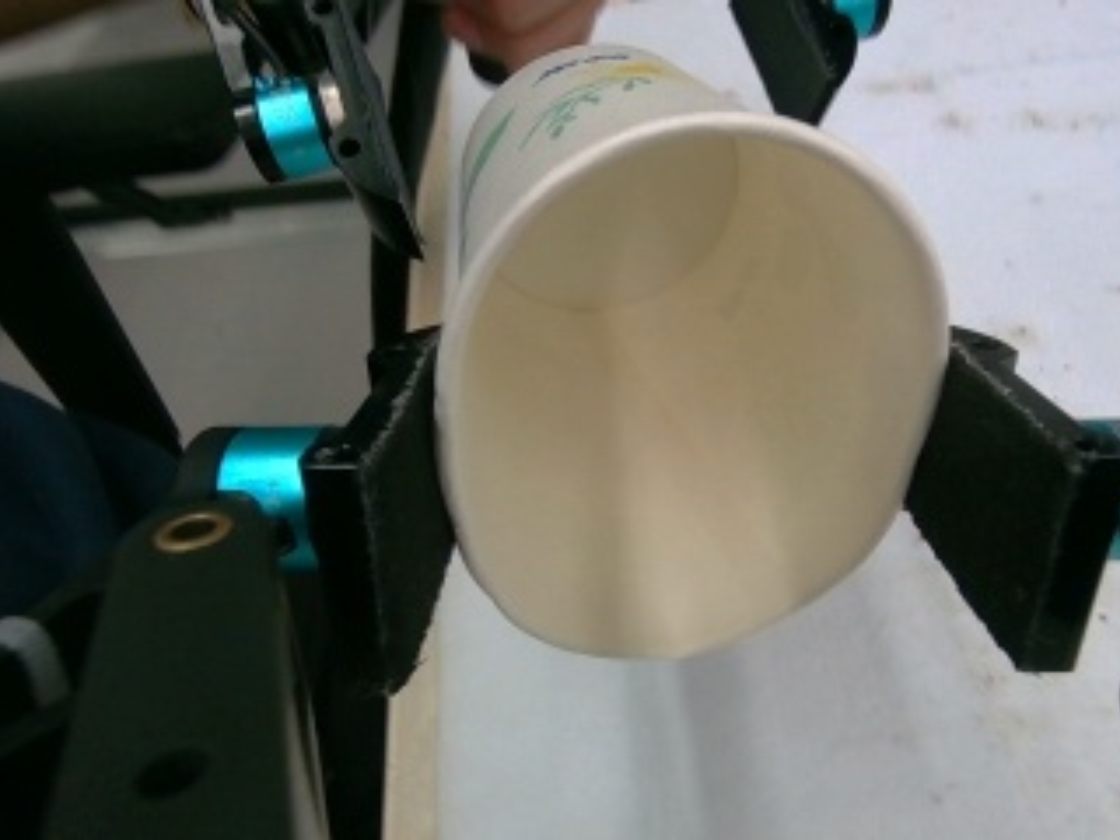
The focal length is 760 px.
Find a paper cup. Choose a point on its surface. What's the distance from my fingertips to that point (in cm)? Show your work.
Where the fingertips would meet: pixel (682, 463), depth ≈ 11.2 cm
Paper cup: pixel (691, 358), depth ≈ 13.2 cm
Forward = object depth − fingertip depth = 13.2 − 11.2 = 2.0 cm
Right of the fingertips ≈ 0.3 cm
Down from the fingertips ≈ -1.7 cm
Distance = √(forward² + right² + down²) = √(2.0² + 0.3² + (-1.7)²) = 2.6 cm
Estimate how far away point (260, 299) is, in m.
1.240
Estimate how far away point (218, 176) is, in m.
1.442
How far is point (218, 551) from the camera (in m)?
0.064
